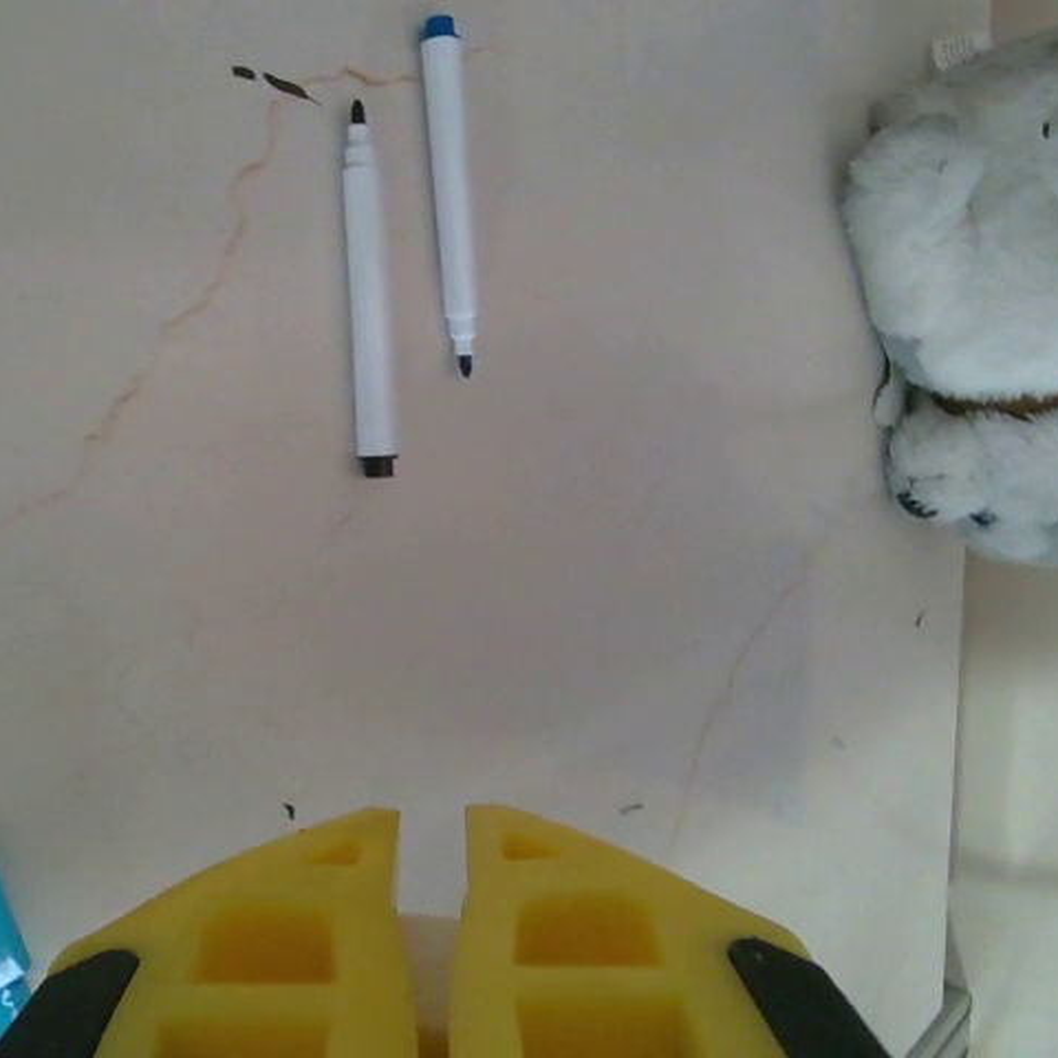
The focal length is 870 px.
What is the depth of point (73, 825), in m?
0.17
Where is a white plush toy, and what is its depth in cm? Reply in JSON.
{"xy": [1003, 287], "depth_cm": 35.8}
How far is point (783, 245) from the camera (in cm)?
34.5
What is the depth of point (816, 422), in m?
0.38
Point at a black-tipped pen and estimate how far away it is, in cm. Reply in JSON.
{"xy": [369, 287], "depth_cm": 20.7}
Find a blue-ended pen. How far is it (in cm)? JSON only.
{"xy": [450, 199], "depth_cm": 22.1}
